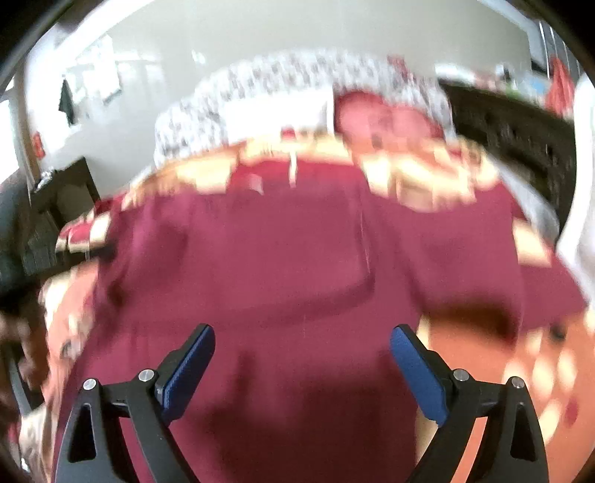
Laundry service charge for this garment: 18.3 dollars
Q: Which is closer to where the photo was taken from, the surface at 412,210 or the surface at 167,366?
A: The surface at 167,366
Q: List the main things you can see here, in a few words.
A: Maroon garment, bed, patterned bedding, white pillow, gripper jaws
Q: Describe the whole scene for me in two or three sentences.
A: A maroon garment is spread across a bed with orange, red and cream patterned bedding. Behind it are a white pillow, some red fabric and a floral grey-and-white bundle against a pale wall. Two black gripper jaws with blue pads reach in from the bottom, and part of another dark device shows at the left edge.
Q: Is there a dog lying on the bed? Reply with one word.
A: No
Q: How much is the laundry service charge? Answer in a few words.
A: 18.3 dollars
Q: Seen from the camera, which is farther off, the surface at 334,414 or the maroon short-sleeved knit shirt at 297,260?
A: The maroon short-sleeved knit shirt at 297,260
